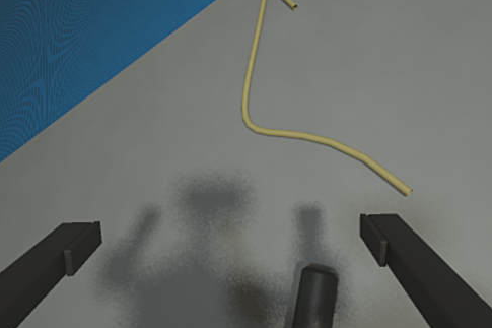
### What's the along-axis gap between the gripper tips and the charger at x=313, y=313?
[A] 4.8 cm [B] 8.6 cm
[A] 4.8 cm

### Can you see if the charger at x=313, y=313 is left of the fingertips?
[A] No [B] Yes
[A] No

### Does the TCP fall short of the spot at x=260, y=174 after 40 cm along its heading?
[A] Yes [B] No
[B] No

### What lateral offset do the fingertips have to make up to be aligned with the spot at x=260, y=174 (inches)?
0.6 in to the right

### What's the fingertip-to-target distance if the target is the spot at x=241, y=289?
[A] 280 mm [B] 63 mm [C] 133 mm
[C] 133 mm

